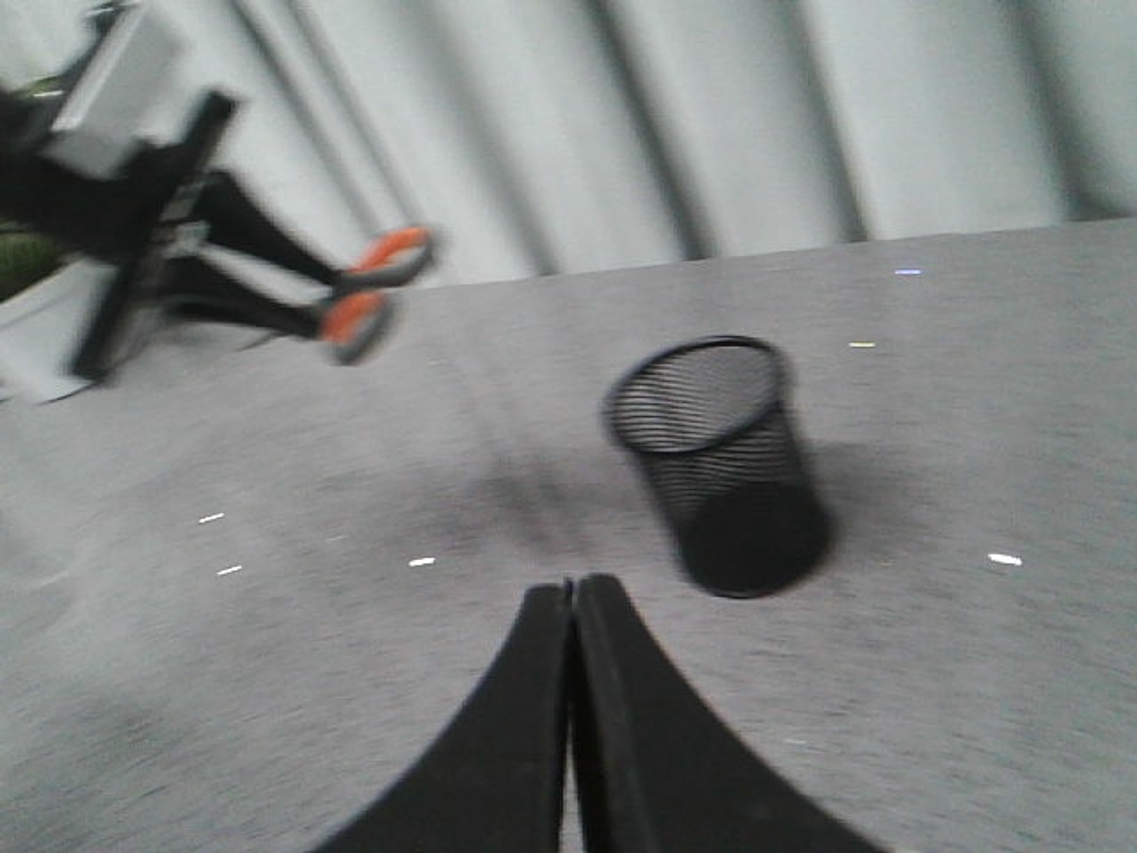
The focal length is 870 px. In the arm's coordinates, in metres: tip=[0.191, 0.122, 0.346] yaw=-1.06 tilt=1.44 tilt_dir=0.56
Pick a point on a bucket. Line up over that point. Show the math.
Bucket: at (715, 466)
Spot straight below the gripper: below the picture
Error right in the picture ≈ 0.014 m
Error up in the picture ≈ 0.221 m
Picture right, in the arm's axes = (cos(yaw), sin(yaw)) = (cos(-1.06), sin(-1.06)) = (0.489, -0.872)
Picture up, in the arm's axes = (-sin(yaw), cos(yaw)) = (0.872, 0.489)
Move = error right × picture right + error up × picture up = 0.014 × (0.489, -0.872) + 0.221 × (0.872, 0.489) = (0.200, 0.096) m
New position = tip + move = (0.191, 0.122) + (0.200, 0.096) = (0.391, 0.218) m
Length of the move = √(0.200² + 0.096²) = 0.222 m
Lined up before moving (within 0.02 m)? 0.222 ≥ 0.02, so no
